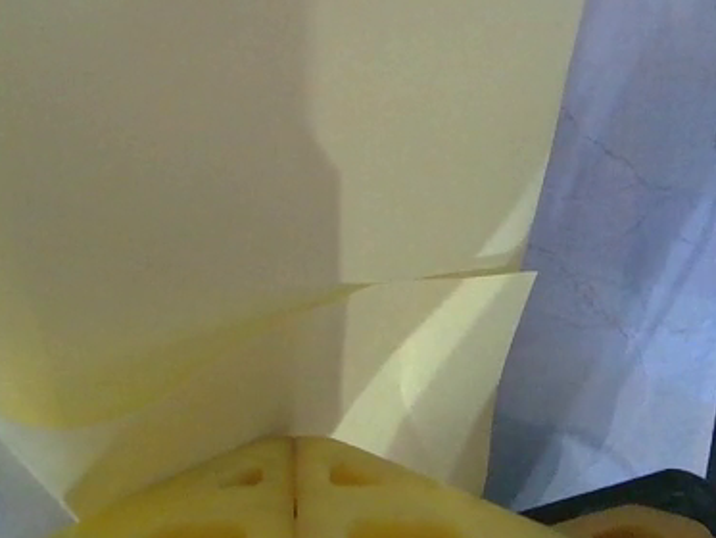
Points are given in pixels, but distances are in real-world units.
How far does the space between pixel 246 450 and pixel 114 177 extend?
3.8 cm

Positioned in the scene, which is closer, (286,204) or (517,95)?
(286,204)

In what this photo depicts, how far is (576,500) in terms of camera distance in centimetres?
14.0

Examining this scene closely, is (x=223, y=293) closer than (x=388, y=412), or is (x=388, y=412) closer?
(x=223, y=293)

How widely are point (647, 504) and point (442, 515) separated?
0.08 metres

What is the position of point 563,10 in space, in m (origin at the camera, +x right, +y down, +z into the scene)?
(0.032, -0.040, 0.116)

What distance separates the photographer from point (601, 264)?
0.557 ft

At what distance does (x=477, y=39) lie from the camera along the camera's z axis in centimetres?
10.0

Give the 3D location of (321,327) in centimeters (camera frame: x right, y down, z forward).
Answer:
(-0.5, 0.7, 9.3)

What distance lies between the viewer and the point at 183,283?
0.07 metres

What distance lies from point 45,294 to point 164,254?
0.49 inches

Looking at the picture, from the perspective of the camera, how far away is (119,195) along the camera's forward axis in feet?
0.22

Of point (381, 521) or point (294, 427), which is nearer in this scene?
point (381, 521)

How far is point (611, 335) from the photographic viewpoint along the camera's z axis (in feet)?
0.62

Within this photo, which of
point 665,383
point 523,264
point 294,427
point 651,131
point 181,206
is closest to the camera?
point 181,206

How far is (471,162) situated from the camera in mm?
107

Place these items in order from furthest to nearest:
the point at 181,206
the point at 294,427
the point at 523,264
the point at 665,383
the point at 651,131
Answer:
the point at 665,383 > the point at 651,131 > the point at 523,264 > the point at 294,427 > the point at 181,206

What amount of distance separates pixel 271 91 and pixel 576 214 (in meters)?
0.09

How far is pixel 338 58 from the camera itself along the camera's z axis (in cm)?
8.1

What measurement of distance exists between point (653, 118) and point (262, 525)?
5.32 inches

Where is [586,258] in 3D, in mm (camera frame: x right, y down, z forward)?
(47, -3, 161)

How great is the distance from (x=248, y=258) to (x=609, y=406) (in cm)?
14.9

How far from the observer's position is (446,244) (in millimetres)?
108
